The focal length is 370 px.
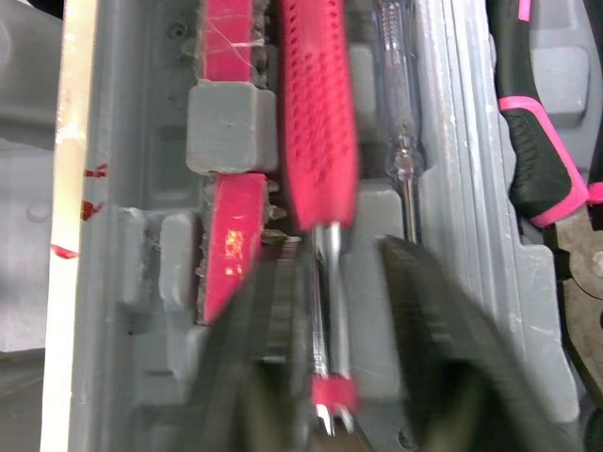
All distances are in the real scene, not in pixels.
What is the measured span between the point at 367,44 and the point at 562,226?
87 millimetres

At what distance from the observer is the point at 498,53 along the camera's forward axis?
0.123 m

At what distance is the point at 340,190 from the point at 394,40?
2.50 inches

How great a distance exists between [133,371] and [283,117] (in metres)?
0.093

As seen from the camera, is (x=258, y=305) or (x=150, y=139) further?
(x=150, y=139)

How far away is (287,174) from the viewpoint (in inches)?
4.62

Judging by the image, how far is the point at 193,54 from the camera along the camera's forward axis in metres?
0.130

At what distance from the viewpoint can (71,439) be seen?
106mm

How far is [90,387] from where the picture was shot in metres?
0.108

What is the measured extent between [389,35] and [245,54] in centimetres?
5.0

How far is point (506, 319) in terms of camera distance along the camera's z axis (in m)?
0.107

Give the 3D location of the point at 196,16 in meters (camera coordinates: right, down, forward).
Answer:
(-0.039, -0.077, 0.136)

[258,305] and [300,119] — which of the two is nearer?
[258,305]

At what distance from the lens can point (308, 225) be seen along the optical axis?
4.06 inches

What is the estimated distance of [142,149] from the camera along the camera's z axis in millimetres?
125

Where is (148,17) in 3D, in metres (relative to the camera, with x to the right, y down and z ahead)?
(-0.056, -0.076, 0.134)

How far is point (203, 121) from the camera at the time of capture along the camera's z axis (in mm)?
117

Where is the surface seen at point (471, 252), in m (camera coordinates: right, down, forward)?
(0.051, 0.009, 0.110)

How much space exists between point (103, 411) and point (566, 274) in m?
0.146

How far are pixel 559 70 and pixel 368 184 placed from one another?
0.077 m
